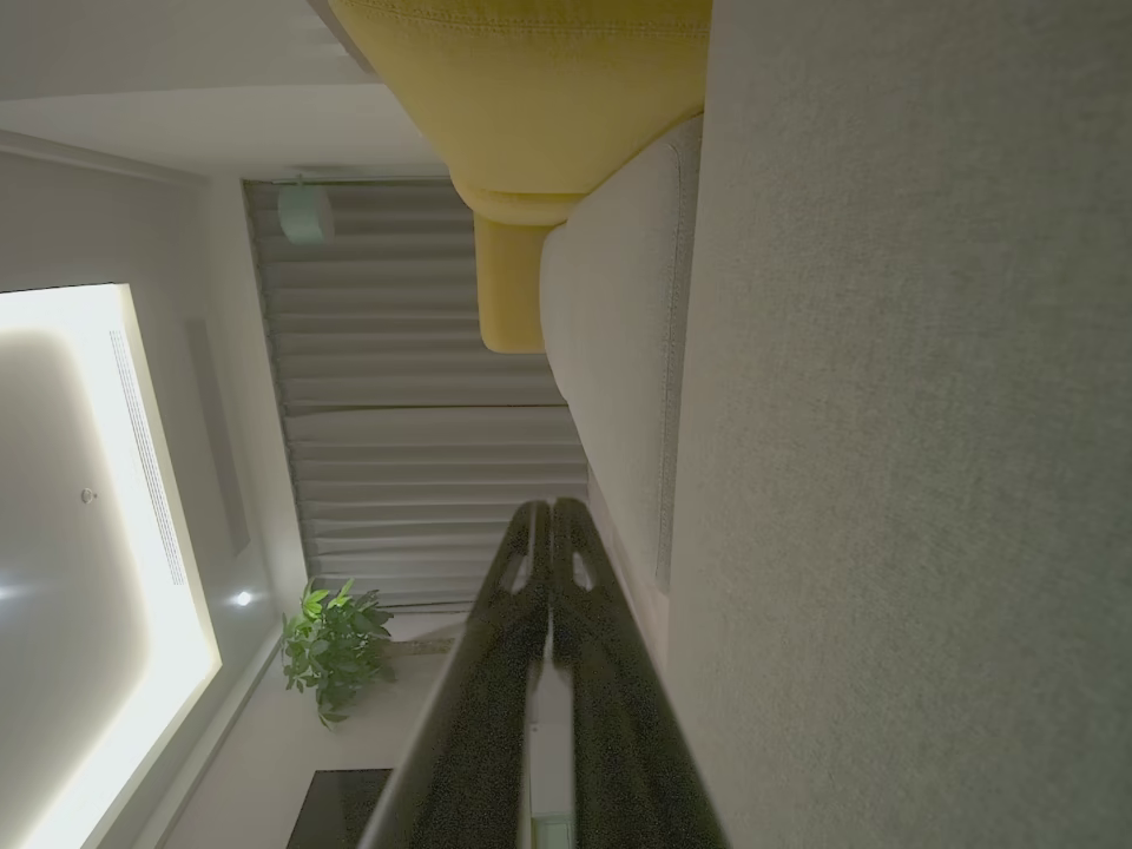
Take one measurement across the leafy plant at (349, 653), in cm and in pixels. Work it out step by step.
Real size ≈ 60.4 cm
Endpoints: (283, 657), (386, 651)
Size in the image = √((386 - 283)² + (657 - 651)²) = 103 px
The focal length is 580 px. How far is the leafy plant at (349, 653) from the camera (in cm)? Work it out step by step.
Distance = focal length · real size / size in the image = 580 · 60.4 / 103 = 340.1 cm
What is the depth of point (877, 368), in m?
0.18
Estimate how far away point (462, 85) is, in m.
0.56
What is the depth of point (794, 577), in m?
0.24
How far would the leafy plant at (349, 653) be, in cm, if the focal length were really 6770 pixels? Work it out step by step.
Distance = focal length · real size / size in the image = 6770 · 60.4 / 103 = 3970.0 cm
